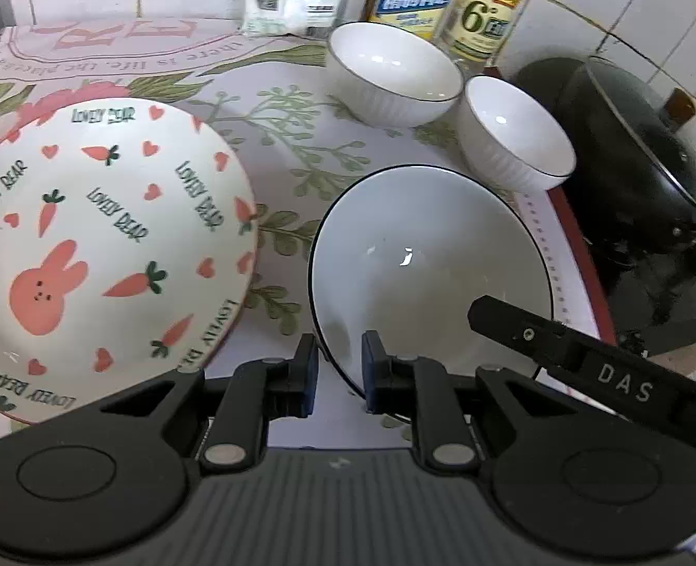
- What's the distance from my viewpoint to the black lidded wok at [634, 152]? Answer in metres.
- About 0.282m.
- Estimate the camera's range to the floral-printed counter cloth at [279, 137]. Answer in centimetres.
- About 28.2cm.
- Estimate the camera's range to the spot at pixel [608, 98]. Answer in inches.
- About 11.4in.
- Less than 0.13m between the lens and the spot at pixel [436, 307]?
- No.
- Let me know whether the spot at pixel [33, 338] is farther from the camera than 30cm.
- No.
